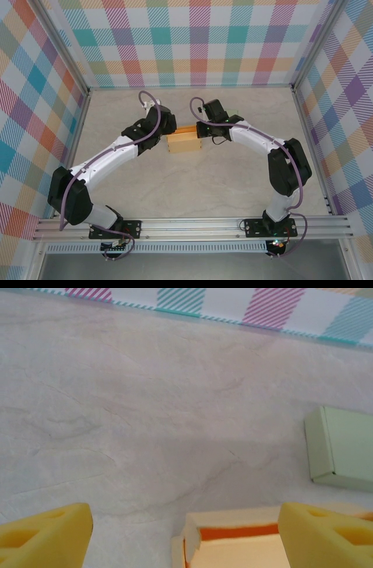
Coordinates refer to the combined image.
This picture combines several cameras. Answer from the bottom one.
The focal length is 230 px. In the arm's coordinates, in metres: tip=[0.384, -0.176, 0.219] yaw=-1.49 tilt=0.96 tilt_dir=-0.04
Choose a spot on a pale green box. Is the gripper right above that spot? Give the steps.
Pale green box: pixel (344, 448)
Where the gripper would land: (155, 539)
Offset right in the picture ≈ 0.242 m
Offset up in the picture ≈ 0.106 m
Picture right, in the arm's axes = (cos(yaw), sin(yaw)) = (cos(-1.49), sin(-1.49)) = (0.081, -0.997)
Picture up, in the arm's axes = (-sin(yaw), cos(yaw)) = (0.997, 0.081)
Move = offset right · picture right + offset up · picture up = 0.242 · (0.081, -0.997) + 0.106 · (0.997, 0.081) = (0.125, -0.233) m
Goal = tip + move = (0.384, -0.176) + (0.125, -0.233) = (0.509, -0.409) m
Distance to move = √(0.125² + (-0.233)²) = 0.264 m
Lined up (within 0.02 m)? 0.264 ≥ 0.02, so no
